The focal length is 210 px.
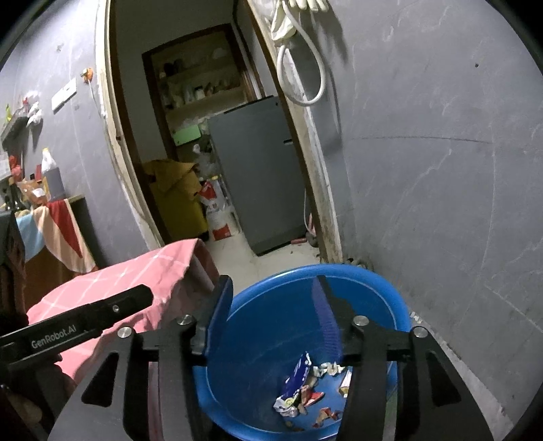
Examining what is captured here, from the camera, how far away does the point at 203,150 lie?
5.122ft

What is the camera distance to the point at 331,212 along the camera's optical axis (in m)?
0.84

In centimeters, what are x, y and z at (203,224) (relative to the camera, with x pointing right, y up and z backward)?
(-55.6, 1.6, -169.3)

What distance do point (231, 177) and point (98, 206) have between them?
0.68 m

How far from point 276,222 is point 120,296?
1106 millimetres

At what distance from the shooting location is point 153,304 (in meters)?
0.20

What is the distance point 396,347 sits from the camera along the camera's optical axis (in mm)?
62

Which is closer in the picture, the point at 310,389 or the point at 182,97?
the point at 310,389

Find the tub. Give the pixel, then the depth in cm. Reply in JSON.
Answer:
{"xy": [271, 305], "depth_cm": 33.7}

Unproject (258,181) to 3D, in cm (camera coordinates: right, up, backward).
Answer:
(-5.9, 24.3, -111.2)

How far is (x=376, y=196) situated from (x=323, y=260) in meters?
0.47

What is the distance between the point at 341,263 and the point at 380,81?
77.1 centimetres

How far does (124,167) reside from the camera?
24.98 inches

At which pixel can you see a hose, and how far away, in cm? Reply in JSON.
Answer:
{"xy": [298, 78], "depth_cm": 62.7}

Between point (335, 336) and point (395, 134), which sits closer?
point (335, 336)

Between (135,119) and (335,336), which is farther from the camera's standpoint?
(135,119)

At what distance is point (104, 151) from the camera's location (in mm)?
583

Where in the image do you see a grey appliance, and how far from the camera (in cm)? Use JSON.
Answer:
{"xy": [258, 176], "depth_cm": 110.4}

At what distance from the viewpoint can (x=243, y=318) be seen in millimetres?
314

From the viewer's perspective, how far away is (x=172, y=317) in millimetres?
223
